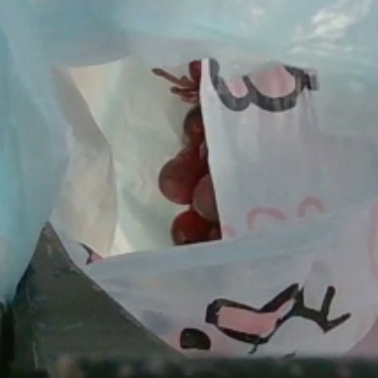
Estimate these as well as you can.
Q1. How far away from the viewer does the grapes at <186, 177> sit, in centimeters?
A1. 34.9 centimeters.

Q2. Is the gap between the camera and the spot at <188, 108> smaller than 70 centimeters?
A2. Yes.

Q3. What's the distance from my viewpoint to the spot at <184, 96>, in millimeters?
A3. 368 millimeters.

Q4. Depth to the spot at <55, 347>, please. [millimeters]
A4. 78 millimeters.

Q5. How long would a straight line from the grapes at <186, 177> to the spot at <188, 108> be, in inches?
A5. 1.5 inches.

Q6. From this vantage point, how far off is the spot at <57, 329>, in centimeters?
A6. 8.3 centimeters.

